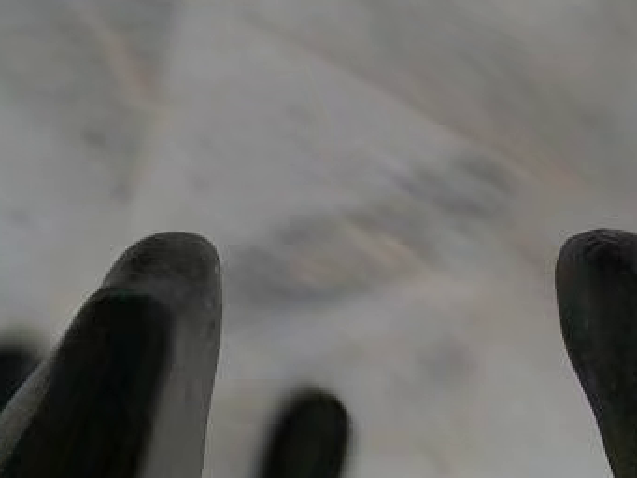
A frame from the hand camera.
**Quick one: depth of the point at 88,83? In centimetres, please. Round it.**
66 cm

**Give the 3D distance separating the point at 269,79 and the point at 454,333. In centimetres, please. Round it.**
27 cm

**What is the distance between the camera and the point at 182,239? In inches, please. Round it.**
4 in

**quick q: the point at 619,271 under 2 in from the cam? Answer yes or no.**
no

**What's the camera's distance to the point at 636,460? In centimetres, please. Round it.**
8 cm

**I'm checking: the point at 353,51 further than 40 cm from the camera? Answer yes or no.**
yes

